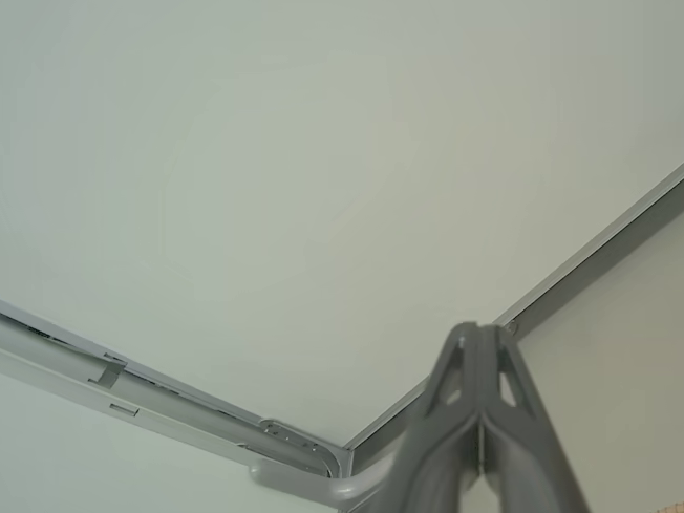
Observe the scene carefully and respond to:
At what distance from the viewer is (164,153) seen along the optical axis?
662mm

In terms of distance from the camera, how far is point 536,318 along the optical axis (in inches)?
29.89

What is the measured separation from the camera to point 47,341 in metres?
0.72

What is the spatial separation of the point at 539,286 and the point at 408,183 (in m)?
0.25

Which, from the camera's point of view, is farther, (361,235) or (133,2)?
(361,235)

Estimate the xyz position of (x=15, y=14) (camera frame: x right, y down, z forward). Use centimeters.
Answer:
(-30.7, -23.1, 57.8)

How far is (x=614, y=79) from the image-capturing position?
525 millimetres

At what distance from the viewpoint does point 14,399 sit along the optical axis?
658mm

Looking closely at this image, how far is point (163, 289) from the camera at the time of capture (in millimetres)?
786

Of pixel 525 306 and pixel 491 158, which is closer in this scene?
pixel 491 158

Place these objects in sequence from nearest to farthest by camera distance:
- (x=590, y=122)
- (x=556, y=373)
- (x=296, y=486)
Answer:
1. (x=590, y=122)
2. (x=556, y=373)
3. (x=296, y=486)

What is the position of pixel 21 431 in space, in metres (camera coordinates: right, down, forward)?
(-0.350, 0.196, 0.640)

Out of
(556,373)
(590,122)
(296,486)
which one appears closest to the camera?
(590,122)

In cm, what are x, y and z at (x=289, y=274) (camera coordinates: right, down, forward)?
(-6.8, 2.6, 74.4)

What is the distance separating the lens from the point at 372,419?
35.79 inches

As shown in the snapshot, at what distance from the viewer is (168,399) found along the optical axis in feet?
2.46

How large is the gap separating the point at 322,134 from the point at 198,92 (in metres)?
0.14

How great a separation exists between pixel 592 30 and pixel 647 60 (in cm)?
7.1

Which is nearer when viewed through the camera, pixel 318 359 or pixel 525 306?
pixel 525 306

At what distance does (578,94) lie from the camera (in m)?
0.54

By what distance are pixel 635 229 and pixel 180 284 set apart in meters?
0.65

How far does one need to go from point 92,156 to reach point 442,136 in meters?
0.40

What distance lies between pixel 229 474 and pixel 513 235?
50.3 centimetres
